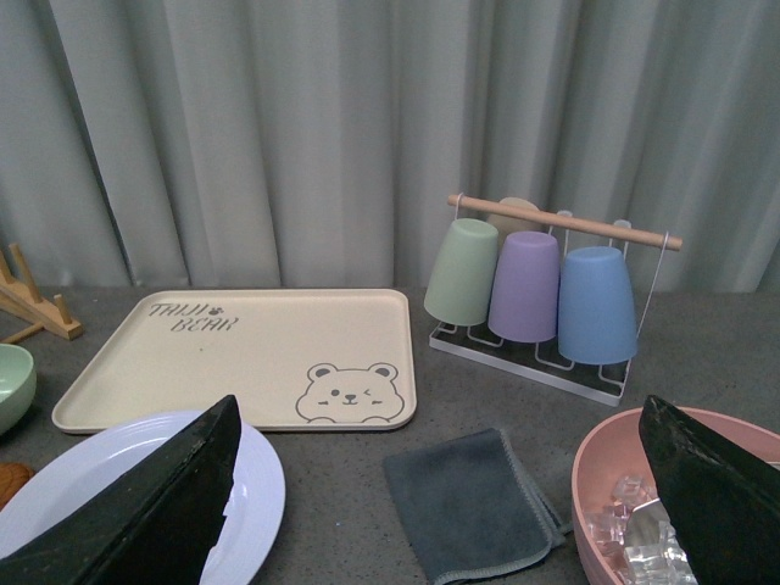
Operator: Reading the photo right to left like a line of Arabic text, do you come to the plate at [66, 484] before or after the photo's centre?
Robot: after
Operator: If the wrist turned the camera away from the plate at [66, 484], would it be turning left or right?
Robot: right
